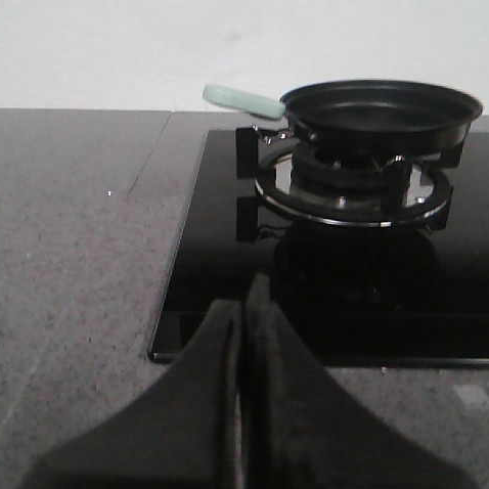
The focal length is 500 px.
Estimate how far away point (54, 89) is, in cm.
71.1
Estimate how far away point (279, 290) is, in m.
0.329
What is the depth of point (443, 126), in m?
0.369
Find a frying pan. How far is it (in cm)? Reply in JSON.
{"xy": [346, 117], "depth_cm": 49.1}
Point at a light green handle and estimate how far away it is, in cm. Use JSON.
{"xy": [268, 107], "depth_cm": 36.4}
